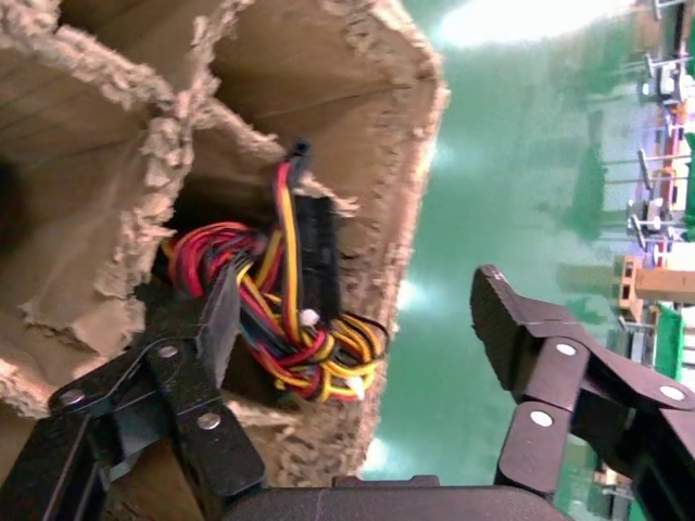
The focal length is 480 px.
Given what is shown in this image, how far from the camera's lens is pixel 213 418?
0.283ft

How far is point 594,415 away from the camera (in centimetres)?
10.3

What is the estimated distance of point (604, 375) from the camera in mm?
106

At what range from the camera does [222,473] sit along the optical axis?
0.075 m

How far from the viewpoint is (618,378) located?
102 mm

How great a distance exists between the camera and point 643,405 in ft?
0.316
